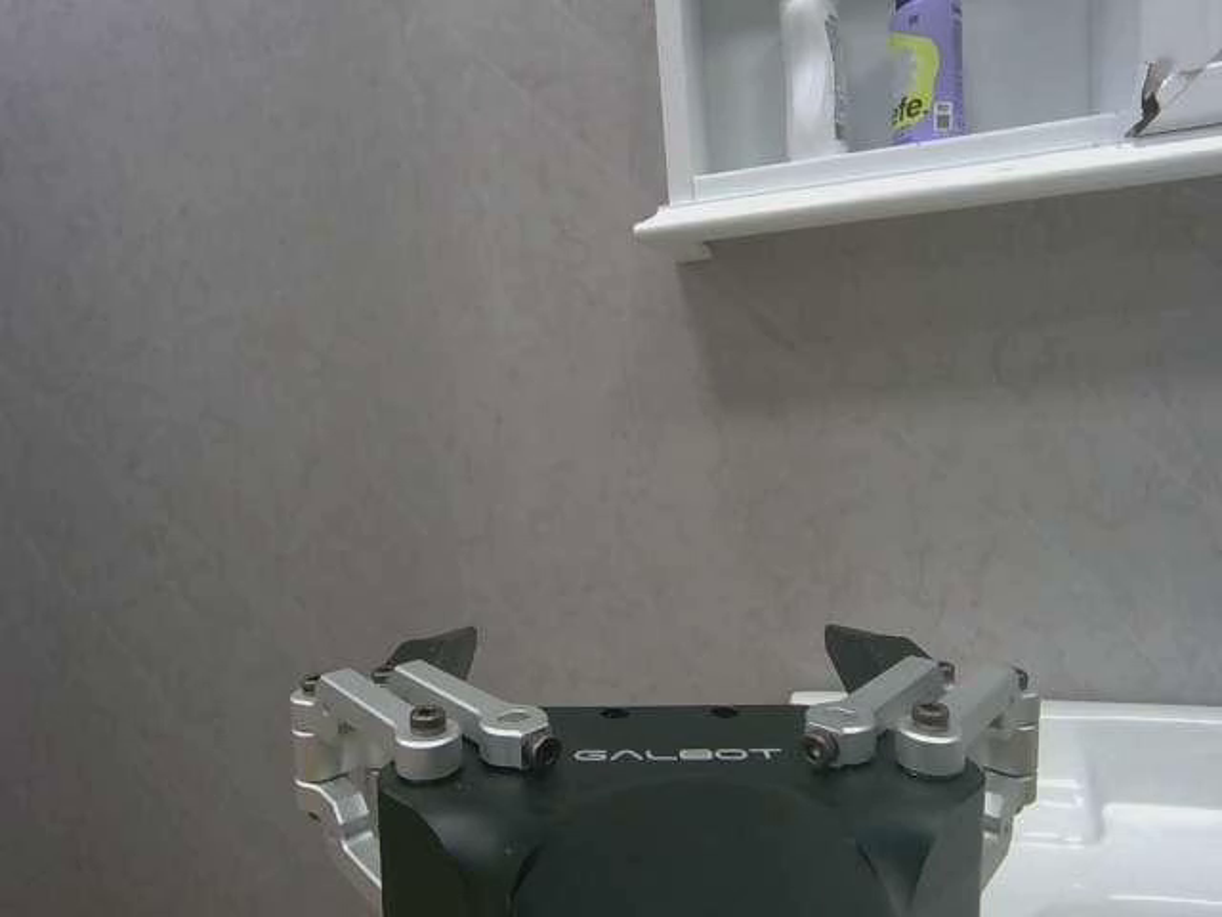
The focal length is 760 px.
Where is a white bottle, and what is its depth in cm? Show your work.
Position in the image: (816, 100)
Endpoints: (787, 80), (841, 77)
Apparent span = √((841 − 787)² + (80 − 77)²) = 54 px
Actual span ≈ 3.5 cm
Depth = focal length × actual span ÷ apparent span = 760 × 3.5 ÷ 54 = 49.3 cm
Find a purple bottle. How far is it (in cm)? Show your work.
Position in the image: (927, 27)
Endpoints: (895, 72), (961, 71)
Apparent span = √((961 − 895)² + (72 − 71)²) = 66 px
Actual span ≈ 4.1 cm
Depth = focal length × actual span ÷ apparent span = 760 × 4.1 ÷ 66 = 47.2 cm
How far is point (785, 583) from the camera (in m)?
0.626
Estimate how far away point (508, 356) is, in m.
0.672
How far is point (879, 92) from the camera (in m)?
0.551
